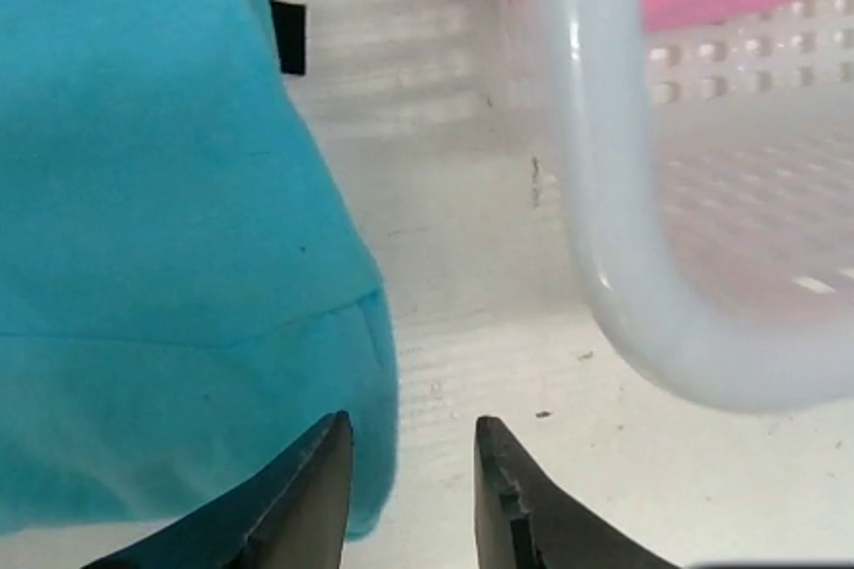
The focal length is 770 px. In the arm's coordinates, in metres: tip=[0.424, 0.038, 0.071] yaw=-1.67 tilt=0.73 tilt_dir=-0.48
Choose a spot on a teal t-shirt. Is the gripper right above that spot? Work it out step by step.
Teal t-shirt: at (55, 164)
Going straight down, the gripper lands at: (359, 377)
Error right in the picture ≈ -0.065 m
Error up in the picture ≈ 0.052 m
Picture right, in the arm's axes = (cos(yaw), sin(yaw)) = (cos(-1.67), sin(-1.67)) = (-0.099, -0.995)
Picture up, in the arm's axes = (-sin(yaw), cos(yaw)) = (0.995, -0.099)
Move = error right × picture right + error up × picture up = -0.065 × (-0.099, -0.995) + 0.052 × (0.995, -0.099) = (0.058, 0.060) m
Goal = tip + move = (0.424, 0.038) + (0.058, 0.060) = (0.482, 0.098) m
Length of the move = √(0.058² + 0.060²) = 0.083 m
Lined up (within 0.02 m)? 0.083 ≥ 0.02, so no
